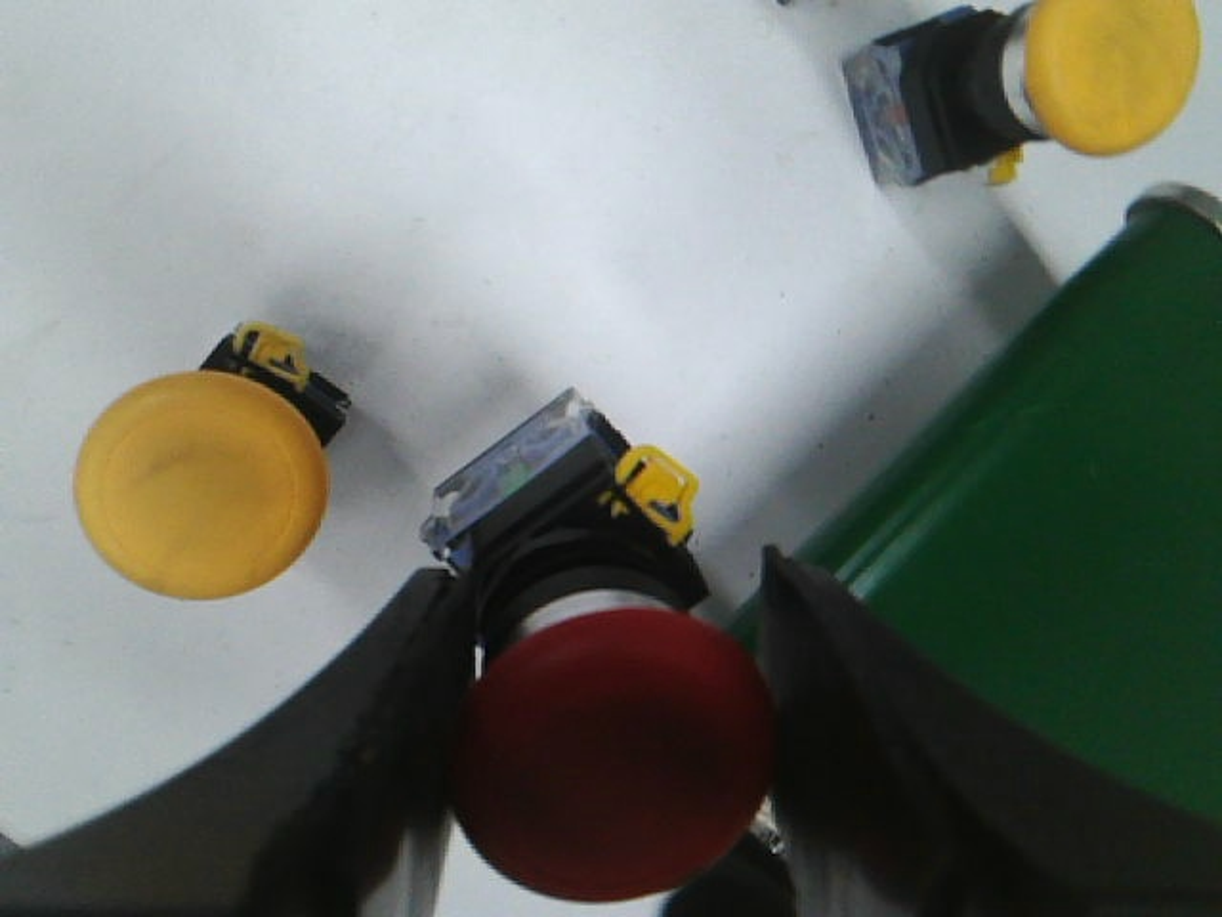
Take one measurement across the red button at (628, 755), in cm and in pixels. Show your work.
Actual size ≈ 3.7 cm
Edges: (457, 755), (772, 755)
Size in pixels = 772 - 457 = 315 px
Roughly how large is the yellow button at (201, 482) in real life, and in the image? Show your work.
Actual size ≈ 3.7 cm
Edges: (201, 371), (201, 597)
Size in pixels = 597 - 371 = 226 px
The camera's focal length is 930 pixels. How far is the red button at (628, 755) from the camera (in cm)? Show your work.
Depth = focal length · actual size / size in pixels = 930 · 3.7 / 315 = 10.9 cm
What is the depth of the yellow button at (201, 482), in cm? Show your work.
Depth = focal length · actual size / size in pixels = 930 · 3.7 / 226 = 15.2 cm
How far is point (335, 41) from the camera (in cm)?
21.5
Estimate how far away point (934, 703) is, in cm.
8.6
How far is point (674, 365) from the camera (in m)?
0.248
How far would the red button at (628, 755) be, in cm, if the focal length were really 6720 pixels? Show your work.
Depth = focal length · actual size / size in pixels = 6720 · 3.7 / 315 = 78.9 cm
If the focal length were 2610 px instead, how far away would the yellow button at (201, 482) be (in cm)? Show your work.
Depth = focal length · actual size / size in pixels = 2610 · 3.7 / 226 = 42.7 cm
